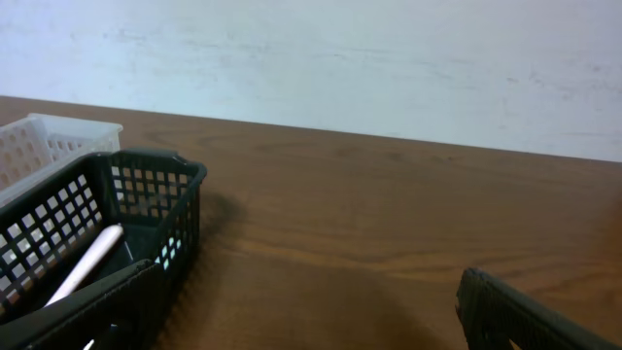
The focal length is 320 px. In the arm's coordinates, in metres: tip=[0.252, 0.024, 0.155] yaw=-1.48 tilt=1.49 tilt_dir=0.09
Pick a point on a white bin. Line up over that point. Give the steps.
White bin: at (44, 140)
Going straight down, the gripper lands: below the image
Offset right in the image ≈ -0.309 m
Offset up in the image ≈ 0.271 m
Image right, in the arm's axes = (cos(yaw), sin(yaw)) = (cos(-1.48), sin(-1.48)) = (0.091, -0.996)
Image up, in the arm's axes = (-sin(yaw), cos(yaw)) = (0.996, 0.091)
Move = offset right × image right + offset up × image up = -0.309 × (0.091, -0.996) + 0.271 × (0.996, 0.091) = (0.242, 0.332) m
Goal = tip + move = (0.252, 0.024) + (0.242, 0.332) = (0.494, 0.356) m
Distance to move = √(0.242² + 0.332²) = 0.411 m
Lined up to begin with (within 0.02 m)? 0.411 ≥ 0.02, so no
